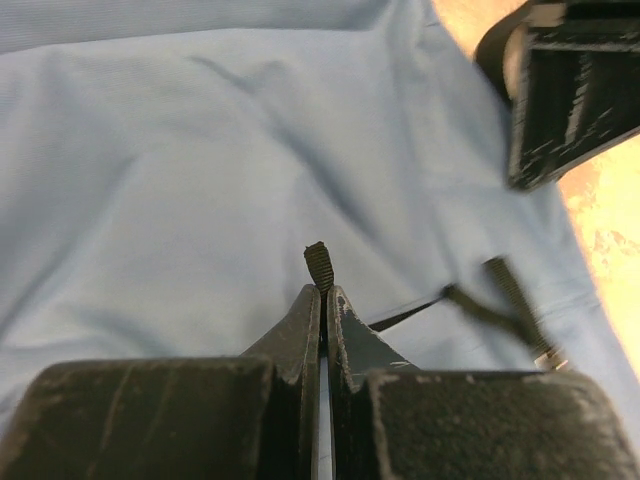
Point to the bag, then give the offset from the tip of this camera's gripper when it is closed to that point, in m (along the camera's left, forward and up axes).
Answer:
(190,150), offset (0.061, 0.028, 0.061)

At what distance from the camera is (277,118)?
0.610 ft

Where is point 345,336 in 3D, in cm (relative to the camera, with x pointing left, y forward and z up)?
(-0.4, 9.2, -2.1)

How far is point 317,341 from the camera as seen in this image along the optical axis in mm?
92

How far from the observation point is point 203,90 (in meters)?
0.181

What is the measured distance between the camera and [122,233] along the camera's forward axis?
0.534 feet

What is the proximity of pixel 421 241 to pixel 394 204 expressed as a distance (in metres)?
0.022

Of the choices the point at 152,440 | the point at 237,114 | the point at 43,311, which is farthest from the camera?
the point at 237,114

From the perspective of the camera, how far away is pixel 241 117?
0.183 meters

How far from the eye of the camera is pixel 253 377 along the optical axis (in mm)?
33

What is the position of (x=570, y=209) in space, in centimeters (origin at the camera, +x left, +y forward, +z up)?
(-15.2, 24.5, 2.3)

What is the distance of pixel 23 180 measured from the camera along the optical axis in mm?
157

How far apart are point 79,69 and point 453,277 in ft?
0.640

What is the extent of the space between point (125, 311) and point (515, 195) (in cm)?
19.9

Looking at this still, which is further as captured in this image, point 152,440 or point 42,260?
point 42,260

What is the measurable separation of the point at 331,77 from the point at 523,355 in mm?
167

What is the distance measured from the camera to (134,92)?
174mm
